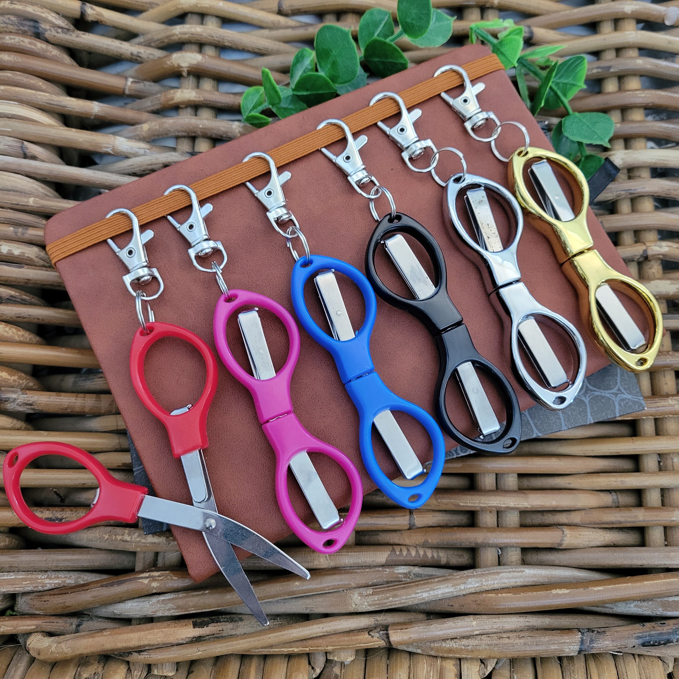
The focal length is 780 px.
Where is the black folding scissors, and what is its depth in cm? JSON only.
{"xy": [445, 335], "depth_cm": 29.9}
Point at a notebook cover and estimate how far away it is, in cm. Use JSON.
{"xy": [269, 277], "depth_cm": 30.4}
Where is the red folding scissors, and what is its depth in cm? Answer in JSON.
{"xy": [189, 415], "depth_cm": 28.1}
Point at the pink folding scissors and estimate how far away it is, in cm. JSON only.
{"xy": [285, 422], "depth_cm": 28.4}
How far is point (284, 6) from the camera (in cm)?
36.7
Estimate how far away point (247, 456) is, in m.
0.291
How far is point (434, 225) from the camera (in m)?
0.316
